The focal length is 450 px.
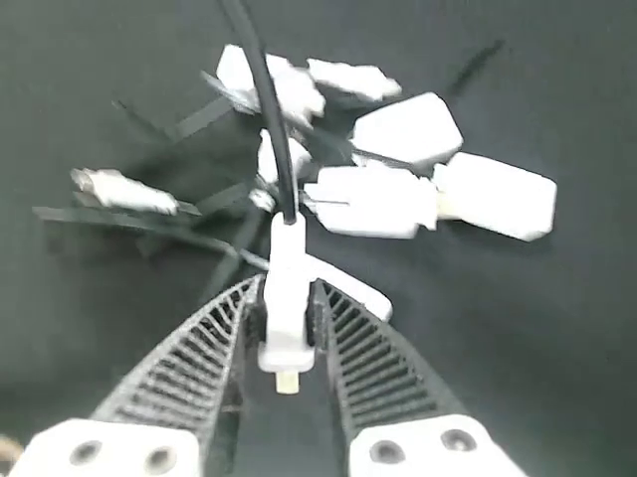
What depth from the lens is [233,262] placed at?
24.6 cm

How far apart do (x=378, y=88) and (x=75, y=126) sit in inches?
7.34

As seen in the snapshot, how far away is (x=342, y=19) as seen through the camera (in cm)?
28.7

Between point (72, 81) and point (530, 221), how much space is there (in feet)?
0.933

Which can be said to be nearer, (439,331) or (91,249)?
(439,331)

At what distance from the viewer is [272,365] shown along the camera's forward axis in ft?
0.423

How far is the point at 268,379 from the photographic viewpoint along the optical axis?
226mm

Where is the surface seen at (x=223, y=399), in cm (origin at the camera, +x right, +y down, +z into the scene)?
(-1.7, 3.3, 8.7)

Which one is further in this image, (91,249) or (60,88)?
(60,88)

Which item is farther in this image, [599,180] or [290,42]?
[290,42]

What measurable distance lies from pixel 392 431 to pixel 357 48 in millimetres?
251

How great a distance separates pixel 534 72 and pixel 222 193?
0.194 m

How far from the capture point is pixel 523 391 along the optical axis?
214 millimetres

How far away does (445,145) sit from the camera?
0.793ft

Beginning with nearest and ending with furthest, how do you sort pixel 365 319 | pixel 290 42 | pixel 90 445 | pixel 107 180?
pixel 90 445 → pixel 365 319 → pixel 107 180 → pixel 290 42

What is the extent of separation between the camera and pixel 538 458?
0.671 feet

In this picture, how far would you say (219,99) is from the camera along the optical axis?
0.909ft

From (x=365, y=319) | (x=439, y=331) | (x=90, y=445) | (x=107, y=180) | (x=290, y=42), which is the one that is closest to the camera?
(x=90, y=445)

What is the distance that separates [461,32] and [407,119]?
8.0 cm

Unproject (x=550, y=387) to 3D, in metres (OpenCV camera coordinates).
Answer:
(0.112, 0.073, 0.213)

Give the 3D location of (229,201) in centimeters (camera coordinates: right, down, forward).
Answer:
(-4.7, -1.7, 25.7)

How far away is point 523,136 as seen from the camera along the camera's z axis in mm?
253

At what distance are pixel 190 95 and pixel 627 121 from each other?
25.2 cm
